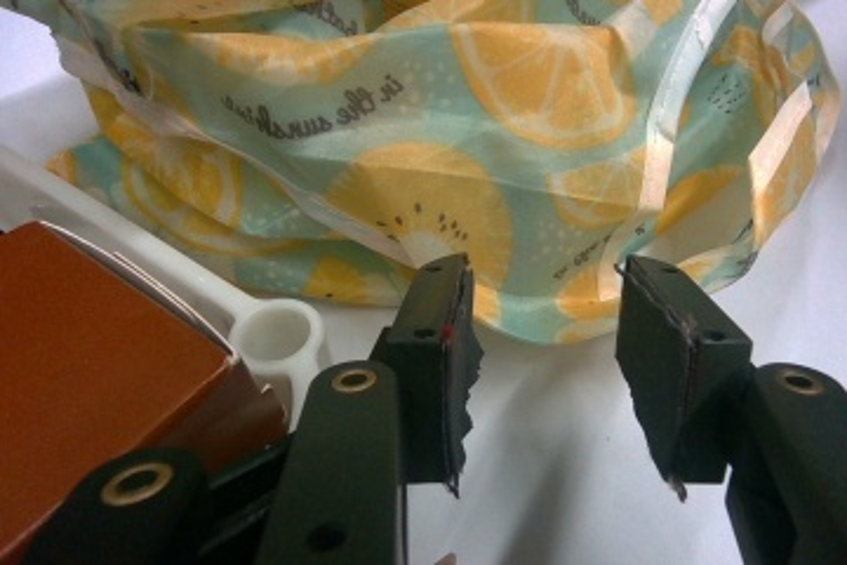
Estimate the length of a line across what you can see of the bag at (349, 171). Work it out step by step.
Actual span ~ 18.1 cm
Edge pixels: (55, 171), (815, 171)
Apparent span = 815 - 55 = 760 px
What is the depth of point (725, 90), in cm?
14.6
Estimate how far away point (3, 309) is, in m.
0.068
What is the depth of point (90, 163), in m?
0.118
